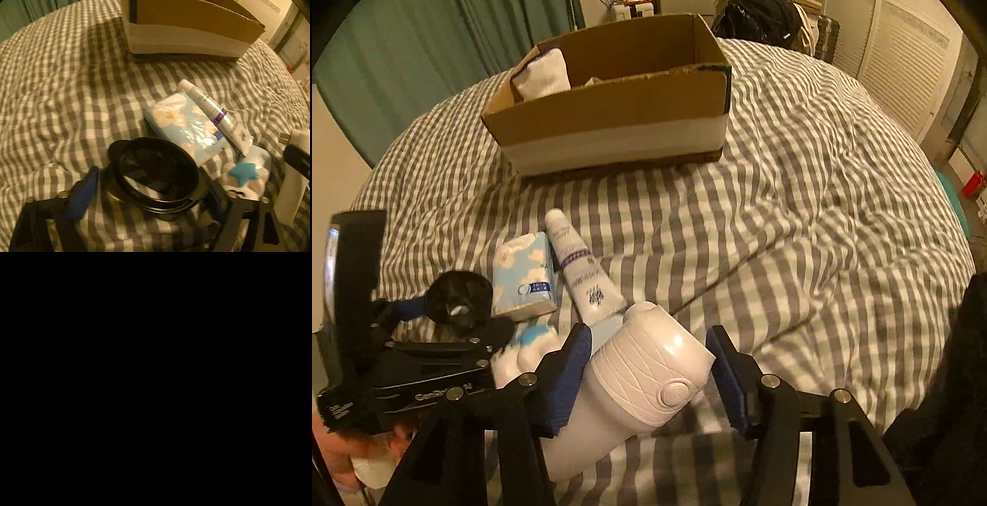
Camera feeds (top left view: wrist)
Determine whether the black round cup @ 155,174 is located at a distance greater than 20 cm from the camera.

No

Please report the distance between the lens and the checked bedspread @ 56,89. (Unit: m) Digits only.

0.147

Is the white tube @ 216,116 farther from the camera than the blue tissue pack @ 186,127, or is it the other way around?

white tube

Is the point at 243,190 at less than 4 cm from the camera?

No

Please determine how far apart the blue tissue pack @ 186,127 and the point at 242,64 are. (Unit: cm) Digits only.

22.2

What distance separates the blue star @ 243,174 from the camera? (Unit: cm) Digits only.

8.7

